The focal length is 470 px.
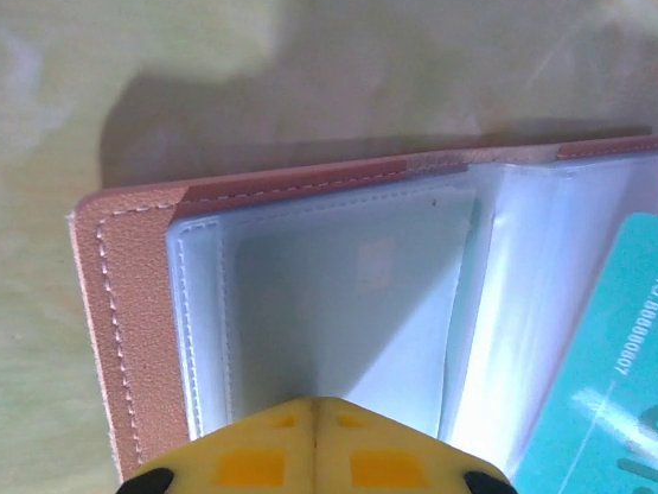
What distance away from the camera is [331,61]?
3.11 inches

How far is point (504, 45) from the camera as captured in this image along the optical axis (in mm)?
96

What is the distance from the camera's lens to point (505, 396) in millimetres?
136

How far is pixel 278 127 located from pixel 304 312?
1.32 inches

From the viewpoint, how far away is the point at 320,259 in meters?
0.084

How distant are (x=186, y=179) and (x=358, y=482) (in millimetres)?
51

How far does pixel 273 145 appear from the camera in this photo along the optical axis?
0.079 meters

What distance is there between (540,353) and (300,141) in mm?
100

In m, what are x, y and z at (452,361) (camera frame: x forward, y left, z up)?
(0.117, -0.031, -0.028)

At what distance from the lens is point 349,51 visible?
80 millimetres

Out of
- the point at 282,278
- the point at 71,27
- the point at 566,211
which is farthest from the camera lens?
the point at 566,211

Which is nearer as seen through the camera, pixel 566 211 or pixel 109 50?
pixel 109 50

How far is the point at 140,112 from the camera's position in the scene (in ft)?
0.219

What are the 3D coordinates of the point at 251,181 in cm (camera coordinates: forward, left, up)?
(7.5, 1.2, 1.1)

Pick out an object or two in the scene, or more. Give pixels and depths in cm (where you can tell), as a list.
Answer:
- open card holder (127, 320): 7.3 cm
- teal card (624, 367)

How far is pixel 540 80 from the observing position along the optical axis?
10.5cm
